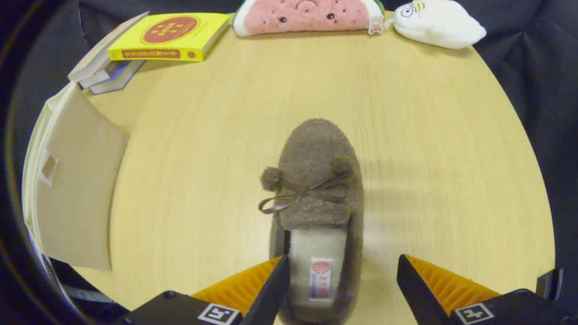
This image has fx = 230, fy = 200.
which one closer to camera, the surface at (214, 297) or the surface at (430, 261)? -> the surface at (214, 297)
The surface at (459, 149) or the surface at (438, 293), farther from camera? -> the surface at (459, 149)
How far back from the lens is the surface at (519, 195)? -> 19.7cm
